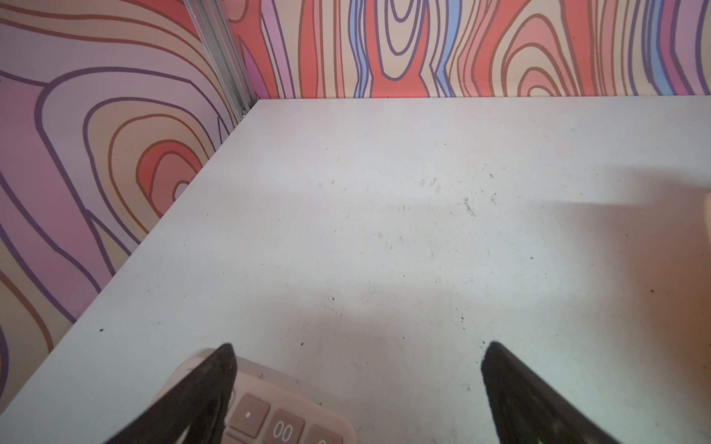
camera depth of the surface at (307, 72): 0.42 m
the surface at (291, 265) depth estimate: 0.21 m
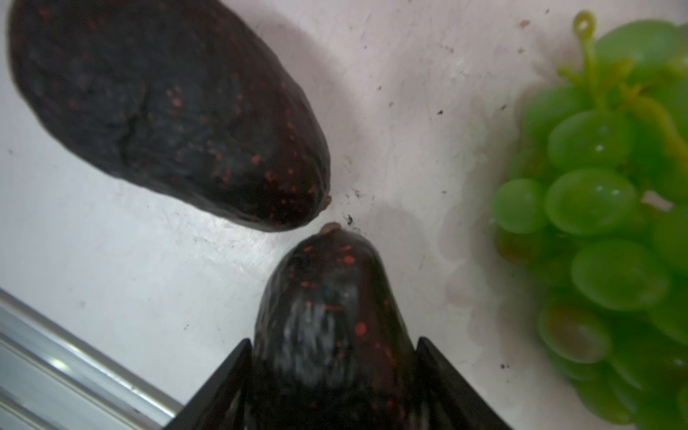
camera depth of the surface at (164, 358): 0.12 m
the surface at (481, 150) depth estimate: 0.10 m
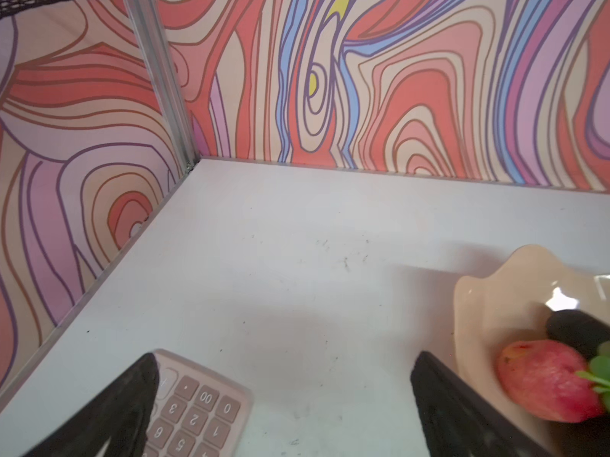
camera depth of the surface at (47, 391): 0.23 m
the surface at (465, 212) depth estimate: 0.42 m
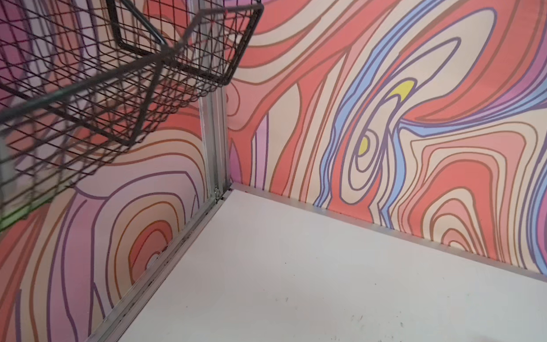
camera depth of the surface at (110, 224): 0.41 m
the surface at (496, 323) depth estimate: 0.38 m
